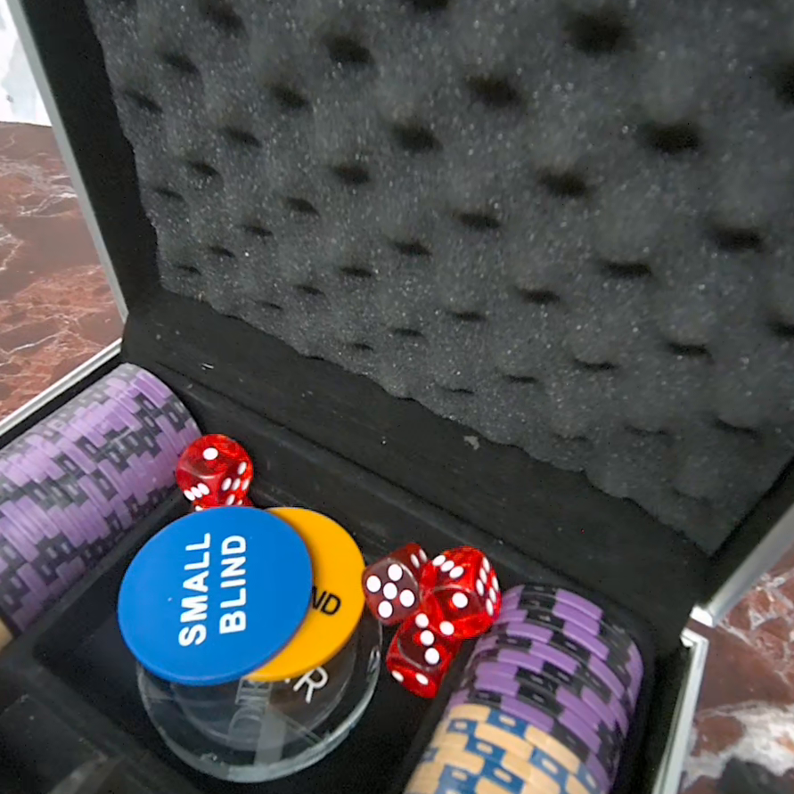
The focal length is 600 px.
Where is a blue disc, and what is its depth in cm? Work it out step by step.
Position in the image: (217, 580)
Edge pixels: (118, 596), (309, 596)
Size in the image = 309 - 118 = 191 px
Actual size ~ 4.8 cm
Depth = focal length * actual size / size in the image = 600 * 4.8 / 191 = 15.1 cm
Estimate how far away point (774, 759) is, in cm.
17.0
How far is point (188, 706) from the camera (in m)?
0.147
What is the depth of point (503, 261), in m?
0.137
